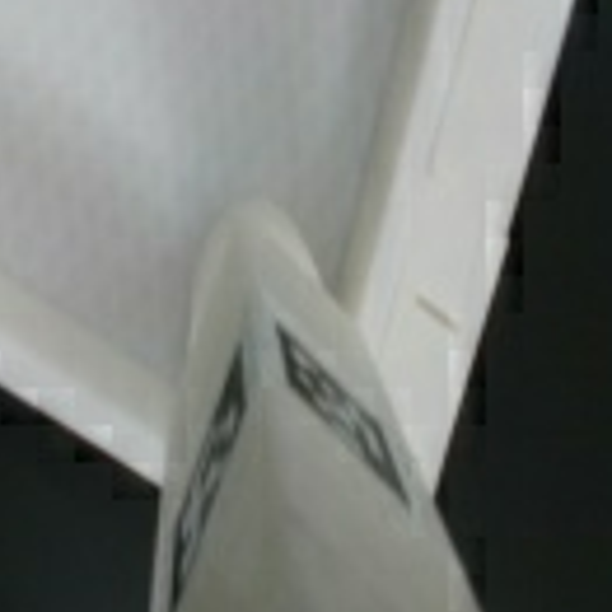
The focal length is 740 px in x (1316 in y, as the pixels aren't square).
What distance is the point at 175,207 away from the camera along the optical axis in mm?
186

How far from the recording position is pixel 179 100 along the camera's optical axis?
0.182m

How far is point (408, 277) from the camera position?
0.171 metres

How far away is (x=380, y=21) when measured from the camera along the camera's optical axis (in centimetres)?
18.6

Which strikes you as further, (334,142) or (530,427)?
(530,427)

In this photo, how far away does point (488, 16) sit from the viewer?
6.48 inches

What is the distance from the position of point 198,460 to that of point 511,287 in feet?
0.406

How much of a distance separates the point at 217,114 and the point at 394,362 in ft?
0.184

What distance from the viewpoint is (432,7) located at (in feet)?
0.543

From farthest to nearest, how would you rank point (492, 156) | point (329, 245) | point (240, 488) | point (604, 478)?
point (604, 478), point (329, 245), point (492, 156), point (240, 488)

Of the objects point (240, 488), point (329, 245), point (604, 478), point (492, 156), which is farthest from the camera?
point (604, 478)

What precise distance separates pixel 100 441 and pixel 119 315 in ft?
0.093

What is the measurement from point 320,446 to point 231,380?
0.023 m

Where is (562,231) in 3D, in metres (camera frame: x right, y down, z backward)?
(0.070, -0.011, -0.204)

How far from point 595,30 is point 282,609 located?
16.7 cm

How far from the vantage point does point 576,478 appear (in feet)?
0.708

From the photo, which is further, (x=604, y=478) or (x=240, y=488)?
(x=604, y=478)

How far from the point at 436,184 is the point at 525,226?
0.149ft

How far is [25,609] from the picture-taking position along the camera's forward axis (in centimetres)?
19.8

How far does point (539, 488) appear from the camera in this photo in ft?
0.704

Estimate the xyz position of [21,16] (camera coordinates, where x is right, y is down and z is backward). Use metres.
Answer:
(-0.068, -0.039, -0.174)

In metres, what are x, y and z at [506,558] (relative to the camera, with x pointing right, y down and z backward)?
(0.058, 0.041, -0.216)
